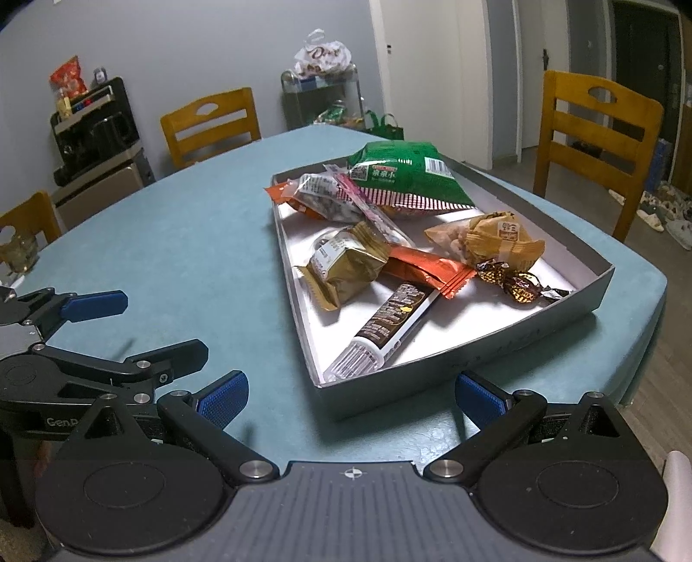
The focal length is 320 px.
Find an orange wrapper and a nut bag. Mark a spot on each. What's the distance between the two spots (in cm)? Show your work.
Orange wrapper: pixel (409, 264), depth ≈ 19.6 cm
Nut bag: pixel (351, 260), depth ≈ 20.3 cm
Difference in the image plane ≈ 3.6 cm
Depth difference = 20.3 - 19.6 = 0.7 cm
Total distance = √(difference in the image plane² + depth difference²) = √(3.6² + 0.7²) = 3.7 cm
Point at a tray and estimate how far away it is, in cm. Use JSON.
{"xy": [513, 324], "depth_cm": 14.5}
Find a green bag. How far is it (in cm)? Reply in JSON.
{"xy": [383, 126], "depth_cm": 155.1}
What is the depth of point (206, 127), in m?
1.246
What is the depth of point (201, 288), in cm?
25.3
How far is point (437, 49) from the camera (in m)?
1.599
